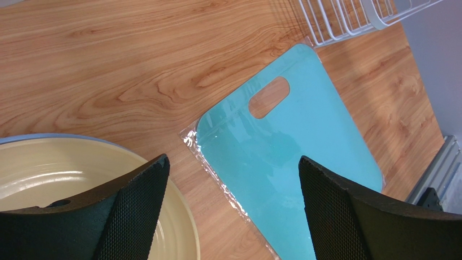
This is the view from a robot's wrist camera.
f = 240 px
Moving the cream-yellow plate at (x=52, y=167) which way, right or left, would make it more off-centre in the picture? Left
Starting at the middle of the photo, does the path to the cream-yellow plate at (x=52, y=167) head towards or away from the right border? Away from
